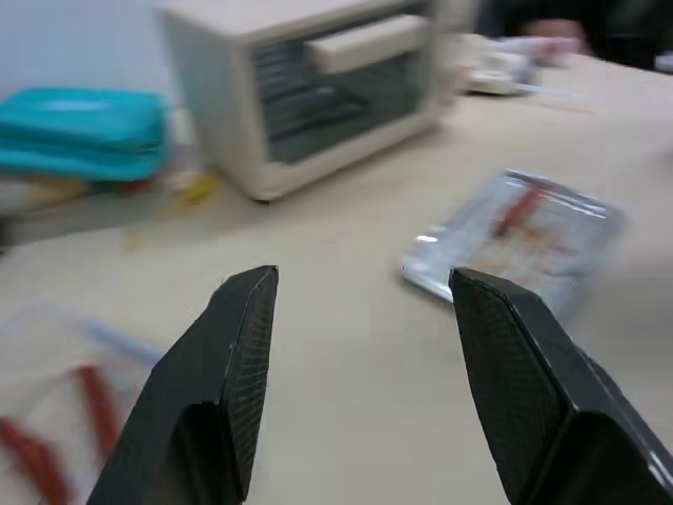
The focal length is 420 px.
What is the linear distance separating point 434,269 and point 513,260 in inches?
2.69

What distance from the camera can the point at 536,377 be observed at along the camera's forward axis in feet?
0.209

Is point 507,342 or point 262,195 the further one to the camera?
point 262,195

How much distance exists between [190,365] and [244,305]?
0.015 meters

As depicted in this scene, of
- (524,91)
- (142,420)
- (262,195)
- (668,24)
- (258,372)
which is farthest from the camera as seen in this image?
(668,24)

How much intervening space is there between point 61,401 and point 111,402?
0.036 m

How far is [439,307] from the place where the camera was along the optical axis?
0.330 m

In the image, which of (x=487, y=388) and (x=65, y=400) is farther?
(x=65, y=400)

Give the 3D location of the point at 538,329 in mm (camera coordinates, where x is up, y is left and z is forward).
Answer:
(-13, -35, 70)

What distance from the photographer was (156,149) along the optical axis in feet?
1.542

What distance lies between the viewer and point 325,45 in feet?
1.200

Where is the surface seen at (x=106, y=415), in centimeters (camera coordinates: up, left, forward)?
(-10.1, 14.5, 26.0)

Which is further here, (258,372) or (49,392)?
(49,392)

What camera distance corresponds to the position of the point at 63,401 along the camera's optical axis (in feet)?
0.885

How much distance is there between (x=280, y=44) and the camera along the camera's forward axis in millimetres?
346

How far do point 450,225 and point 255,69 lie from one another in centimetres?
22.4

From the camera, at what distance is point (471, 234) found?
1.252ft

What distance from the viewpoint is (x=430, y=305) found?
0.333m

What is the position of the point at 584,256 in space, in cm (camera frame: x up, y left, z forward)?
(0.0, -21.6, 35.5)

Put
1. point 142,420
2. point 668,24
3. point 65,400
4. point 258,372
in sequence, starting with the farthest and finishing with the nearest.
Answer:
point 668,24 → point 65,400 → point 258,372 → point 142,420

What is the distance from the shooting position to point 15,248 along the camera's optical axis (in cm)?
42.4

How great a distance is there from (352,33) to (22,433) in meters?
0.397

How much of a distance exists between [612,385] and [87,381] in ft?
1.018
